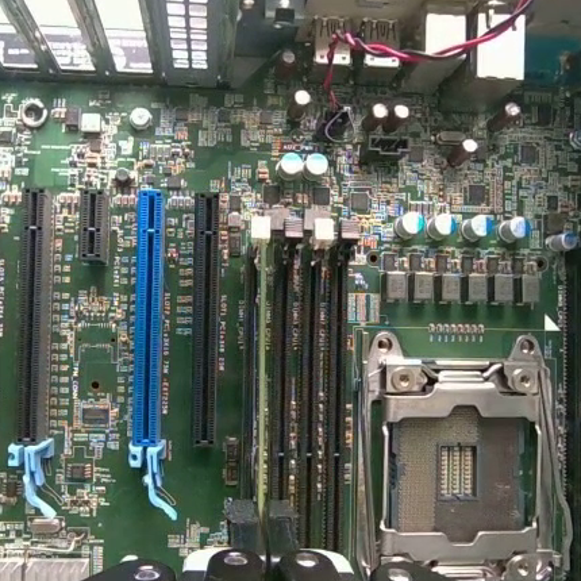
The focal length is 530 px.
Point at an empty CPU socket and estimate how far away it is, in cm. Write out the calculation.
Position in the image: (458, 462)
Opposite edges: (457, 359), (469, 564)
Size in pixels = sqrt((469 - 457)^2 + (564 - 359)^2) = 205 px
Physical size: about 7.6 cm
Distance from the camera = focal length * physical size / size in pixels = 530 * 7.6 / 205 = 19.6 cm
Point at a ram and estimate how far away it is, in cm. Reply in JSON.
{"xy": [258, 381], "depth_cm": 19.5}
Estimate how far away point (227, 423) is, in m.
0.198
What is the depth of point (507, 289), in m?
0.200
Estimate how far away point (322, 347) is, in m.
0.199
